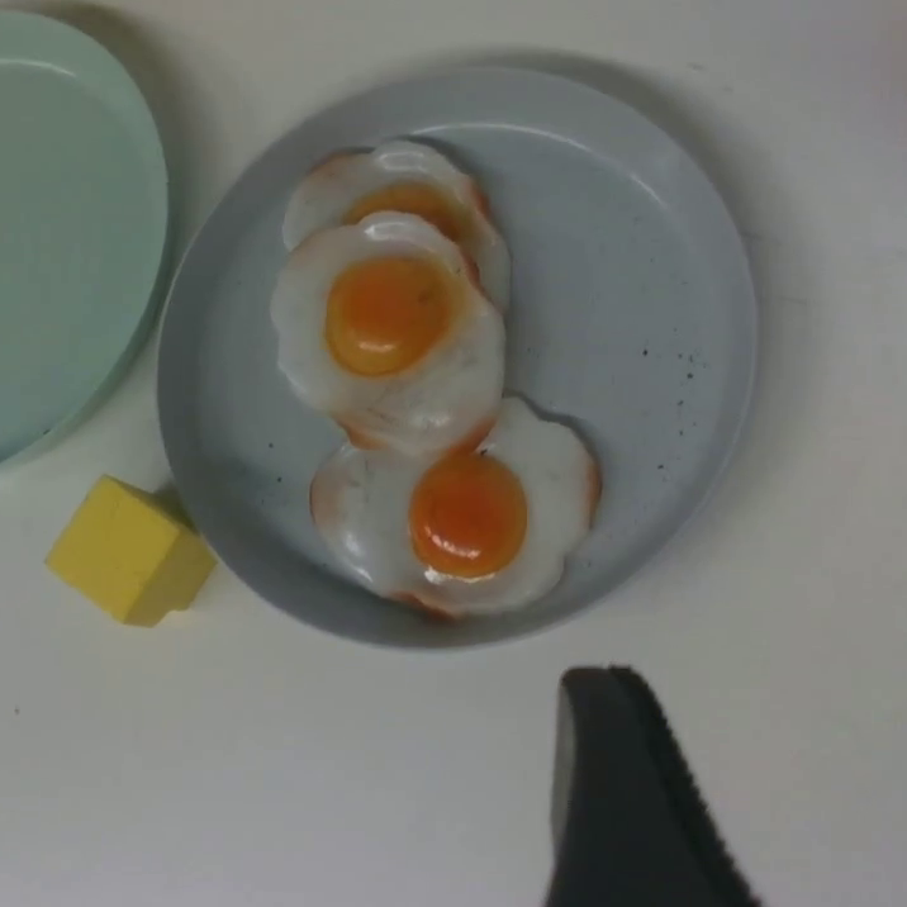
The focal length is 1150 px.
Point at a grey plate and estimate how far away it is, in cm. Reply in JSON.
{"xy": [634, 289], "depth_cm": 35.3}
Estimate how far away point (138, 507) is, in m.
0.353
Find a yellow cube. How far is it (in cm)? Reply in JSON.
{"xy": [127, 555], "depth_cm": 35.1}
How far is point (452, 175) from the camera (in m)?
0.374
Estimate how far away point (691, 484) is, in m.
0.334
